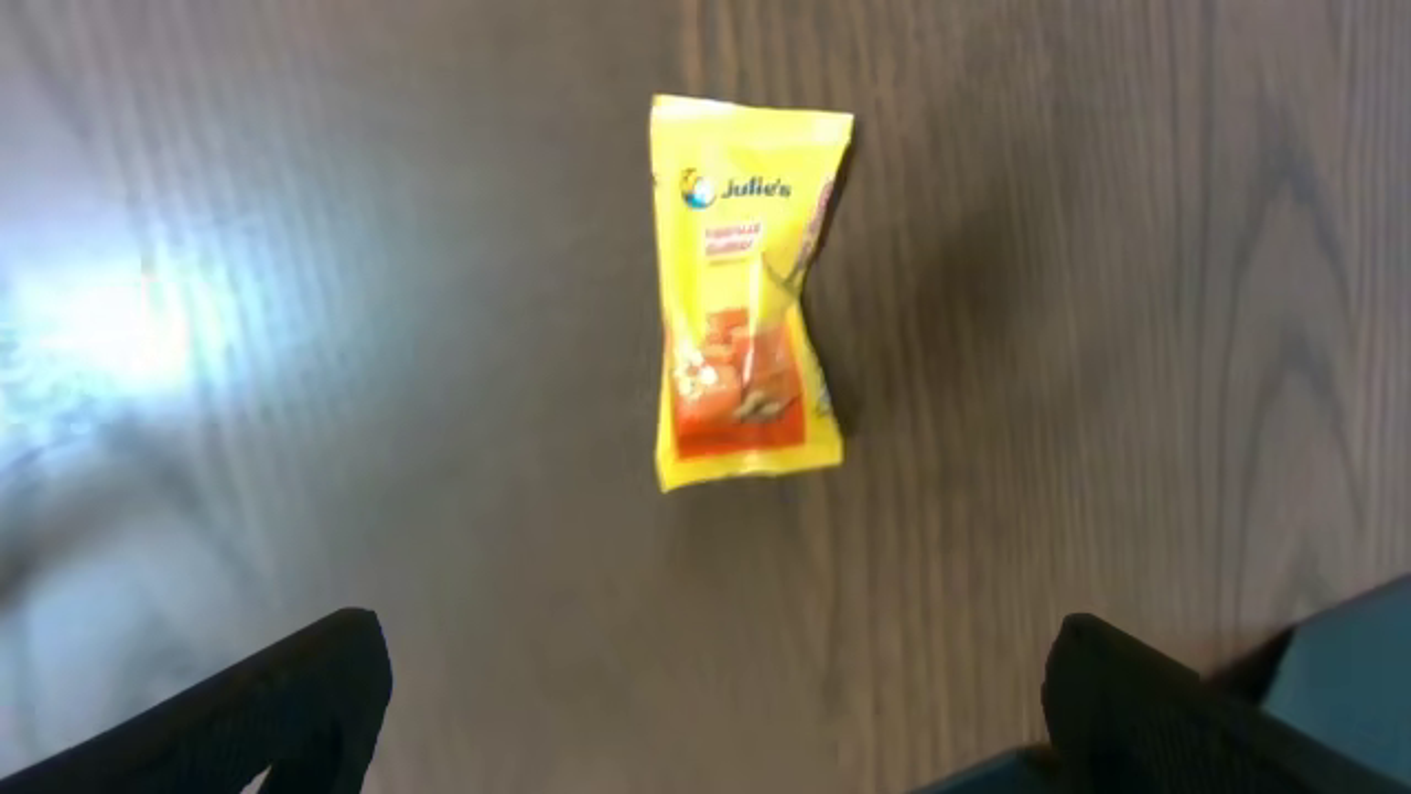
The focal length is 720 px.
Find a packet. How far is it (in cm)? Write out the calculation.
Position in the image: (746, 162)
Edge pixels: (751, 109), (751, 473)
Apparent span = 473 - 109 = 364 px
Actual span ≈ 12.2 cm
Depth = focal length * actual span / apparent span = 720 * 12.2 / 364 = 24.1 cm
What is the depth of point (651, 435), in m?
0.259
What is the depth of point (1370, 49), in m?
0.310
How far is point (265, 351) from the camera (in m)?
0.226
